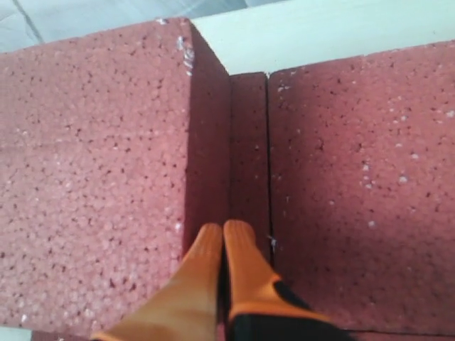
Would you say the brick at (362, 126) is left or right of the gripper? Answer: Right.
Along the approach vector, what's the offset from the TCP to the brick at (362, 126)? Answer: Approximately 4.6 centimetres.
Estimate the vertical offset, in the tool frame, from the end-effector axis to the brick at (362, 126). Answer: Up 3.0 centimetres.
